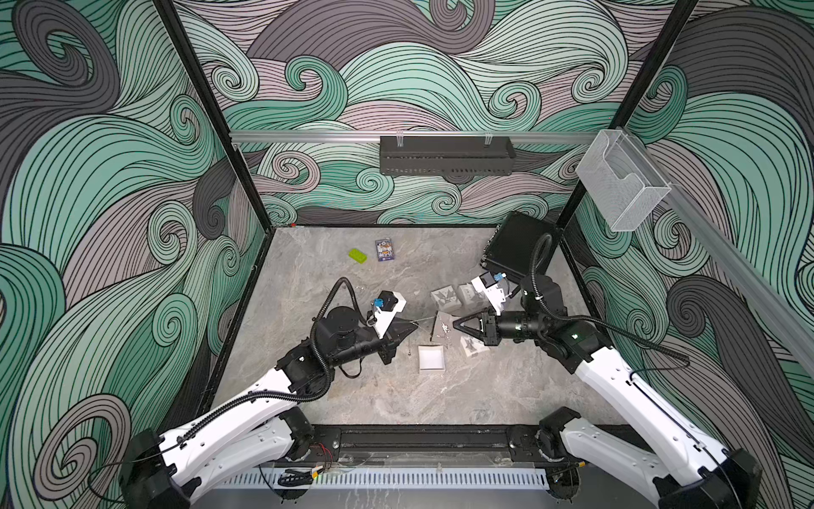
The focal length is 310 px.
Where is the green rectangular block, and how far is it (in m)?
(355, 253), 1.122 m
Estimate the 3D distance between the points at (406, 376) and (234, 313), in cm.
62.0
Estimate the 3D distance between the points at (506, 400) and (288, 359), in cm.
59.2
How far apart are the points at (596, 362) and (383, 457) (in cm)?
53.4
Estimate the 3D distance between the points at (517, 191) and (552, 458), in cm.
84.2
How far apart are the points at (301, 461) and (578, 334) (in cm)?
66.9
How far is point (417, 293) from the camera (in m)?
1.039
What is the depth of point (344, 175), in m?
1.106
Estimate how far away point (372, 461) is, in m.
0.737
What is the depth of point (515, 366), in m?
0.877
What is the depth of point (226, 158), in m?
0.999
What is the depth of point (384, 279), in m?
1.073
